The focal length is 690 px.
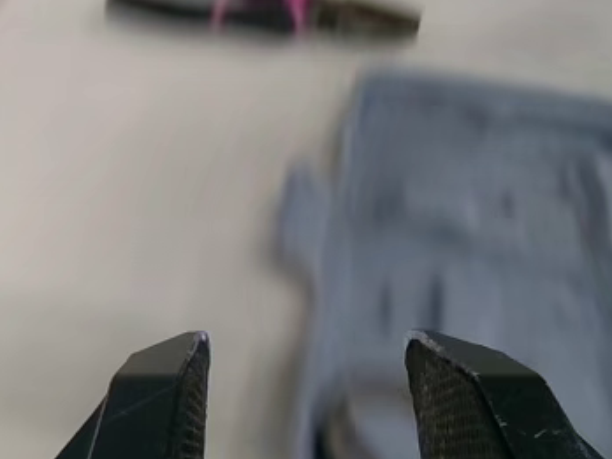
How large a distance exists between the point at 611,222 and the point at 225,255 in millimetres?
146

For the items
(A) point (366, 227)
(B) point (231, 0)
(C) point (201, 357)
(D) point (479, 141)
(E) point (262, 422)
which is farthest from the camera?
(B) point (231, 0)

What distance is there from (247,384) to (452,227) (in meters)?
0.098

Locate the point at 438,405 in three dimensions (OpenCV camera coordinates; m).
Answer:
(0.017, 0.022, 0.086)

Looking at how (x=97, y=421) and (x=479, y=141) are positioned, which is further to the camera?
(x=479, y=141)

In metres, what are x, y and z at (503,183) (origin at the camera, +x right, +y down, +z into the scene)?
(0.078, -0.018, 0.283)

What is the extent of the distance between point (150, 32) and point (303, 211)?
0.159 metres

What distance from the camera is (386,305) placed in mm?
238

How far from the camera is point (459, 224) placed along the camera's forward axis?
264 mm

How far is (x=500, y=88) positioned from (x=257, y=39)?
0.118 meters

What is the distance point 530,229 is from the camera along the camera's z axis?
268 mm

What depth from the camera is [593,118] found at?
12.11 inches

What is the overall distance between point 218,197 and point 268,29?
0.113 m

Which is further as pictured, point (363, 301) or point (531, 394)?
point (363, 301)

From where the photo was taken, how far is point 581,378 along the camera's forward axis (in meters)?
0.229

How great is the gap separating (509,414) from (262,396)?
15.5cm

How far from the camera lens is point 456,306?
24.0 cm

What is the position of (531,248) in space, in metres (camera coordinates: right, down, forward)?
(0.083, 0.008, 0.262)

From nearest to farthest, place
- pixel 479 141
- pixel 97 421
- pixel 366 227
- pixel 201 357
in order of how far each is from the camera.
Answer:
pixel 97 421 < pixel 201 357 < pixel 366 227 < pixel 479 141

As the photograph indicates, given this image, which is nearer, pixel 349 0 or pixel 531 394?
pixel 531 394

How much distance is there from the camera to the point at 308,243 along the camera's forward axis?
23.5 cm

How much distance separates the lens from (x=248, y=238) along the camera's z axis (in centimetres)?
26.3

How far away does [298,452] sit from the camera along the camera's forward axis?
19.6 centimetres
